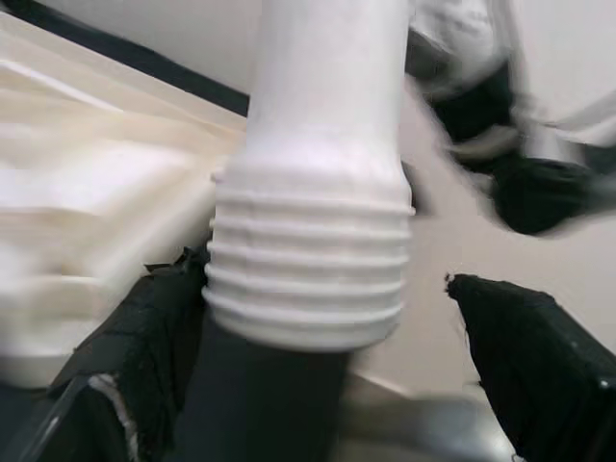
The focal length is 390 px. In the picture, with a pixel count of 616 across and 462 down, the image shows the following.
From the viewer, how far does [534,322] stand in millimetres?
72

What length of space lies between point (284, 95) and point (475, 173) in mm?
248

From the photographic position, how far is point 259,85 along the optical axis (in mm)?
87

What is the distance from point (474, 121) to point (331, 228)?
0.229 metres

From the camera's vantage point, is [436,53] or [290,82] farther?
[436,53]

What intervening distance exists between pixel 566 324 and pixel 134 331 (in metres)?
0.075

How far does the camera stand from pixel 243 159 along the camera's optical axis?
8.0cm

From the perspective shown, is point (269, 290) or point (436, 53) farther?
point (436, 53)

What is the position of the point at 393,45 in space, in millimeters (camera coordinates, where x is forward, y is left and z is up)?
(85, -18, 41)

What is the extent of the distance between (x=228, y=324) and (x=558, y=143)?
27.6cm

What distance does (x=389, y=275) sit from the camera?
0.080 m

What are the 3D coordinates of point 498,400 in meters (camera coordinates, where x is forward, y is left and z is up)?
(0.081, -0.039, -0.036)

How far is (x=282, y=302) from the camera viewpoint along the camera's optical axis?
7.3cm

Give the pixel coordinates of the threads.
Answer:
(309,278)

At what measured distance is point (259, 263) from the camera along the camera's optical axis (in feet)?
0.246

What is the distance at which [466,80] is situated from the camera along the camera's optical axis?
24.3 cm

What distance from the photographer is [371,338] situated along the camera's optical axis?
78mm
